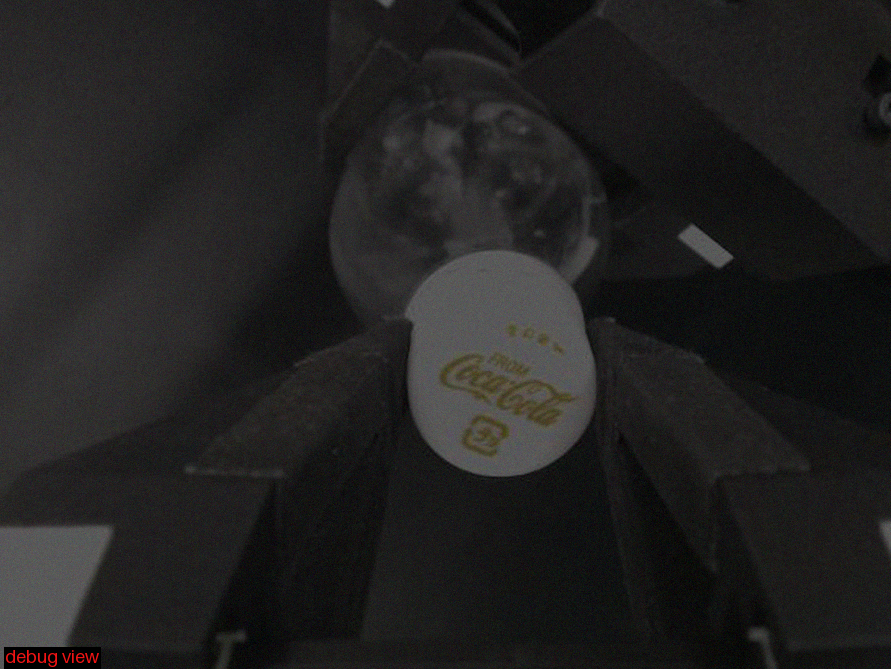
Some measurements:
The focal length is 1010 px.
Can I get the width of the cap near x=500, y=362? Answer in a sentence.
The span of the cap near x=500, y=362 from edge to edge is 2.8 centimetres.
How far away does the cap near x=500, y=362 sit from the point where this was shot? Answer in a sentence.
In this image, the depth of the cap near x=500, y=362 is roughly 14.9 centimetres.
